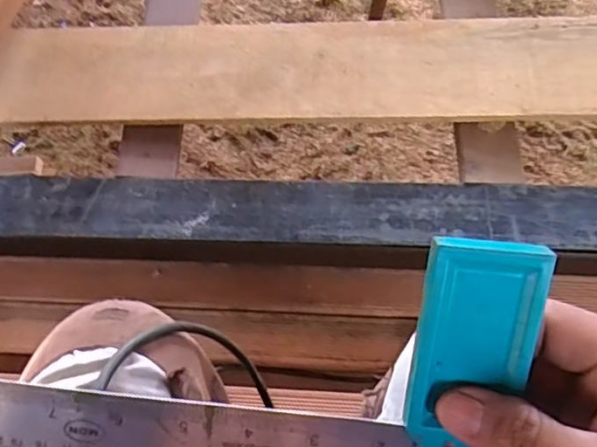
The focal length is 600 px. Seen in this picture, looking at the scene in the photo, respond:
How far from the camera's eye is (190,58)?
0.965 meters

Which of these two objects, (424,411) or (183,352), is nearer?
(424,411)

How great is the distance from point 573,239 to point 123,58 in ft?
2.441

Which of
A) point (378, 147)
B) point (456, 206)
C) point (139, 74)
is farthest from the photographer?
point (378, 147)

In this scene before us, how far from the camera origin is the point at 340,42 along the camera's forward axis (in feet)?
3.158

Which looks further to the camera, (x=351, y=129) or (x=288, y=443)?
(x=351, y=129)

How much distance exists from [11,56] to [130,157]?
0.281m

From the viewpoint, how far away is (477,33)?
0.976 metres

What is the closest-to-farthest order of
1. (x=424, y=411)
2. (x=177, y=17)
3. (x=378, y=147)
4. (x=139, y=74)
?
(x=424, y=411) < (x=139, y=74) < (x=177, y=17) < (x=378, y=147)

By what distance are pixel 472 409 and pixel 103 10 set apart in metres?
2.474

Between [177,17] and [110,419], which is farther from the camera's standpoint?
[177,17]

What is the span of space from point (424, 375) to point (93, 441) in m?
0.131

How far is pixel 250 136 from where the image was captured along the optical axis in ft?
6.708

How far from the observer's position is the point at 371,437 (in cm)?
22.9

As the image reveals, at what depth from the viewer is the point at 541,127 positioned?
6.693 feet

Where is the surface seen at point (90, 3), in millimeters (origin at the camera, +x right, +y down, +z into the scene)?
(-828, -879, 2374)

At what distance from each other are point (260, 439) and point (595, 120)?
83.94 inches

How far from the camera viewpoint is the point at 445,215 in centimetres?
84.0

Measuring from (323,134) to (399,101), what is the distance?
44.79 inches

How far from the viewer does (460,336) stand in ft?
0.697

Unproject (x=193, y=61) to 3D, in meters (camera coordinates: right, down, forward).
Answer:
(-0.169, -0.261, 0.962)

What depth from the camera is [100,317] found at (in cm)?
37.1

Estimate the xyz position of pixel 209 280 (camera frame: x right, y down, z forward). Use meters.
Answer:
(-0.129, 0.083, 0.863)
